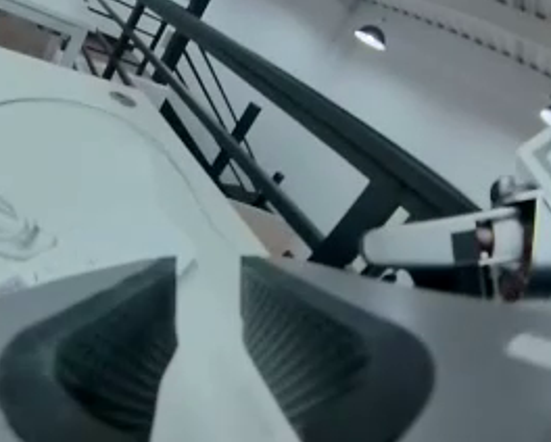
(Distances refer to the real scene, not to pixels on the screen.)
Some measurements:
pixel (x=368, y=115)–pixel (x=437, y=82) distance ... 1.1 m
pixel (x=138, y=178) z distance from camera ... 0.4 m
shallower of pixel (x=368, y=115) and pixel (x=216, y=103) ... Pixel (x=216, y=103)
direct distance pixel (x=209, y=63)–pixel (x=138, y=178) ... 3.3 m
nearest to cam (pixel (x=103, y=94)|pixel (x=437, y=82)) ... Pixel (x=103, y=94)
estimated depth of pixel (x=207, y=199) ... 0.5 m
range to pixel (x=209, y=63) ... 3.2 m
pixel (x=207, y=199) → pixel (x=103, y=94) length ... 0.3 m
